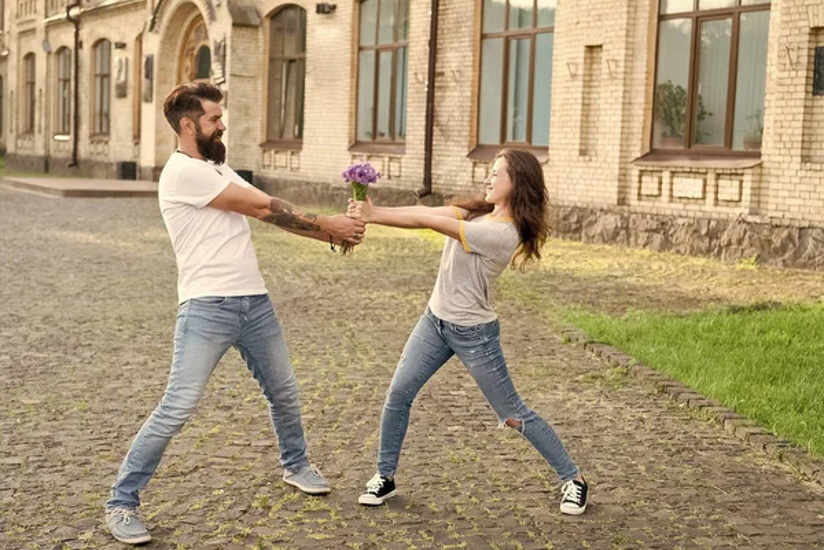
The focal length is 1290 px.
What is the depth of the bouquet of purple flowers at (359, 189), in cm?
508.6
